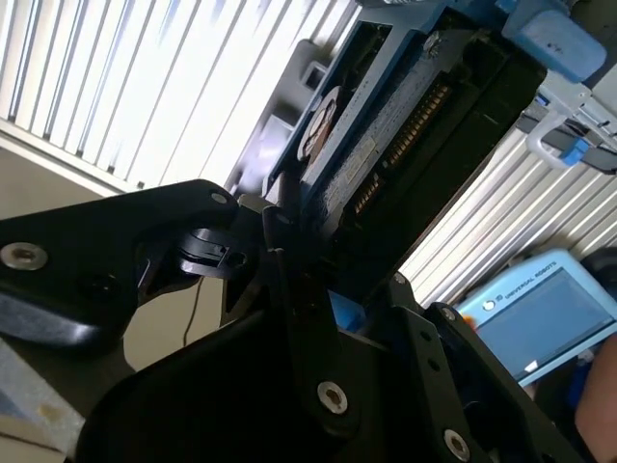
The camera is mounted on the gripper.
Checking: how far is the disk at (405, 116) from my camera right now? 10.6 cm.
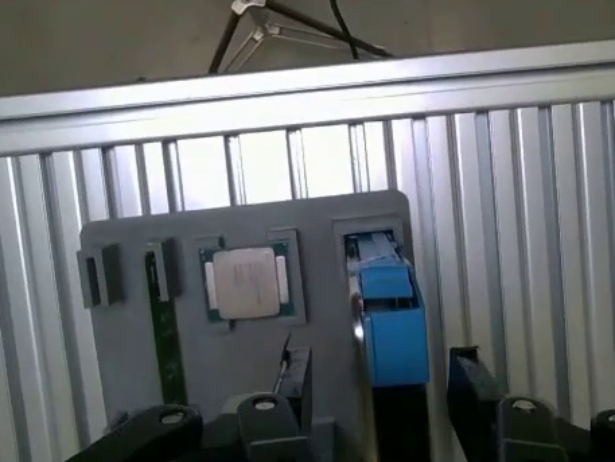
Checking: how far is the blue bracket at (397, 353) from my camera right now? 18.4 cm.
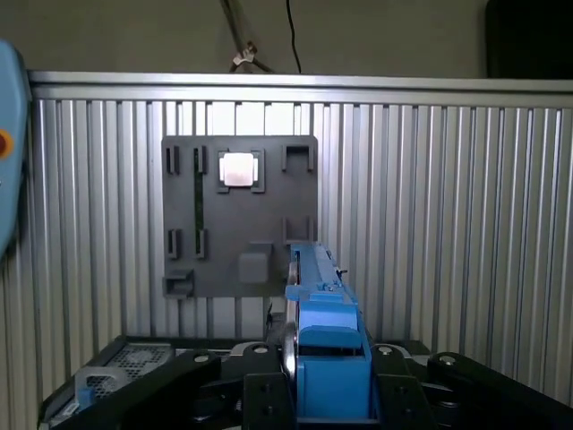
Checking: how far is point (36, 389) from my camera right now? 48.4 cm.
